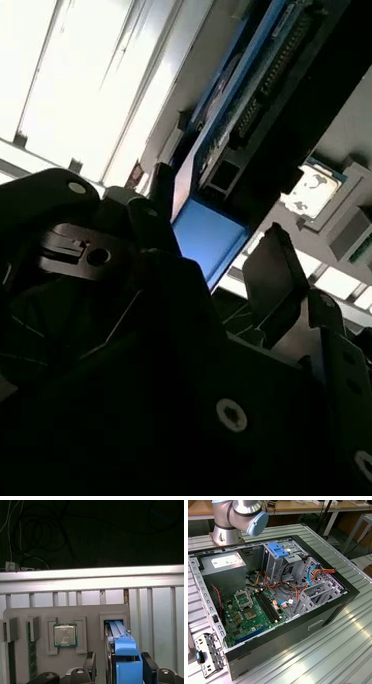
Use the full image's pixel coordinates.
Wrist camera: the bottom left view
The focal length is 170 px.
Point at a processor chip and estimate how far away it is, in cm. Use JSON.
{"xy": [65, 635], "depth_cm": 26.3}
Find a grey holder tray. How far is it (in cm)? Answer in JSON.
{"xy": [23, 613], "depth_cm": 27.2}
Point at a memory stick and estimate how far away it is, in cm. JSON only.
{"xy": [31, 651], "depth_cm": 25.8}
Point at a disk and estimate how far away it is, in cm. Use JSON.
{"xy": [124, 660], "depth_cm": 13.1}
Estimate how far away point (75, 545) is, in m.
1.09
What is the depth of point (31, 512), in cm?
109.3
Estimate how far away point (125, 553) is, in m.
1.10
